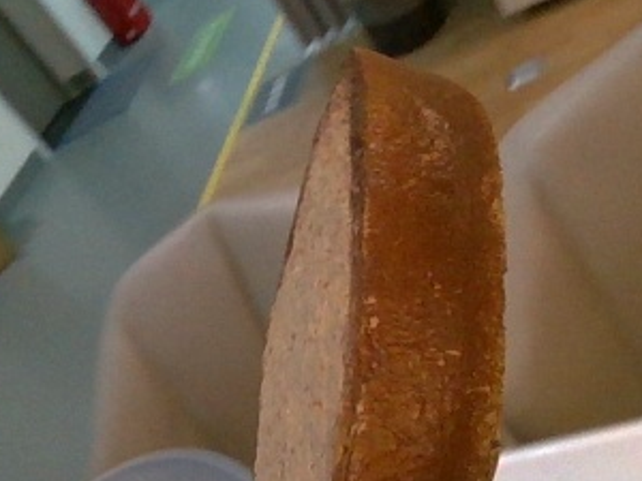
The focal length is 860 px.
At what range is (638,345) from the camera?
2.530 ft

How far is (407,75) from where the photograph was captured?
10.6cm

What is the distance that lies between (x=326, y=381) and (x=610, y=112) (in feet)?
2.310

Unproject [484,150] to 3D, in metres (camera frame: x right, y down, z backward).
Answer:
(0.018, -0.010, -0.098)

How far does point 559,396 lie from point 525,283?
10.1cm

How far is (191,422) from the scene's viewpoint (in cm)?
100.9

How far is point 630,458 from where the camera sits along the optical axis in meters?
0.636

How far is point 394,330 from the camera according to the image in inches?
3.31

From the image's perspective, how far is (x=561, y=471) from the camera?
2.164ft

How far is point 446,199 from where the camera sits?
0.301ft

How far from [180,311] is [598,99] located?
49.9cm

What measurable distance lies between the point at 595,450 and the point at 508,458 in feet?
0.241

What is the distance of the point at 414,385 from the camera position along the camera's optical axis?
0.083 meters

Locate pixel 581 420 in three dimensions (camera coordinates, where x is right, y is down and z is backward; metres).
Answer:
(0.226, 0.156, -0.728)
